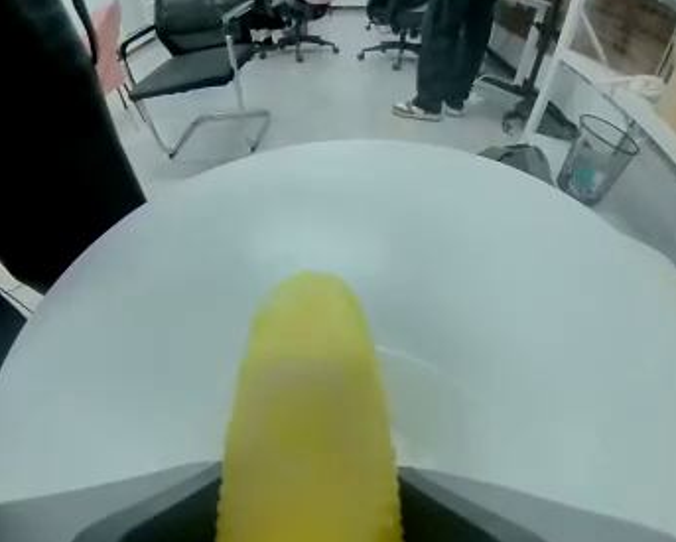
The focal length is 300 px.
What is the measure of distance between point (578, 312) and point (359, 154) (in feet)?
0.582

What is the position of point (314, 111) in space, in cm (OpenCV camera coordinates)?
(-12.5, -92.9, 166.1)

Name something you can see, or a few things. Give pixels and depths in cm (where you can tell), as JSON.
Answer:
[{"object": "round white plate", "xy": [548, 357], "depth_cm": 13.9}, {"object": "yellow corn cob", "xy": [308, 495]}]

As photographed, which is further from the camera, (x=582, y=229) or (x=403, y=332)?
(x=582, y=229)

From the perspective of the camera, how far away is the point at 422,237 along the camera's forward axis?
179mm

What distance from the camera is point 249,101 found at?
5.850 feet

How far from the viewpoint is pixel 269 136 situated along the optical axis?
4.886 feet

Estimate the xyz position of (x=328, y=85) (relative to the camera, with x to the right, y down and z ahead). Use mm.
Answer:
(-51, -1258, 1904)

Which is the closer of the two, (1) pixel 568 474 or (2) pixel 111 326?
(1) pixel 568 474

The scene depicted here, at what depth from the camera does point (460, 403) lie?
0.131 metres

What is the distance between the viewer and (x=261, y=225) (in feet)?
0.596

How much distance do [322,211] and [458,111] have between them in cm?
184.0

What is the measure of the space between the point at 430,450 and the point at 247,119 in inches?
71.83

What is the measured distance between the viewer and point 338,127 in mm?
1537

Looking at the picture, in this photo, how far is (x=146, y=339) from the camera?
0.139 metres

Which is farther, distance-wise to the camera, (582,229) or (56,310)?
(582,229)

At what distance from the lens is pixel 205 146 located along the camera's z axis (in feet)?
4.795

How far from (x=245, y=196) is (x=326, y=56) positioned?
2.798 m
